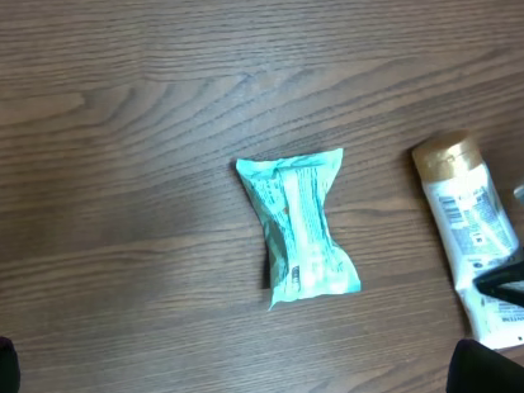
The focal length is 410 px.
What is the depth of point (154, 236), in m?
0.344
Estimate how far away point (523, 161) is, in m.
0.385
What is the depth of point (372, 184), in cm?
36.6
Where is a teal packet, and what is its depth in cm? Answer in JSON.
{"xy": [286, 183], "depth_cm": 33.6}
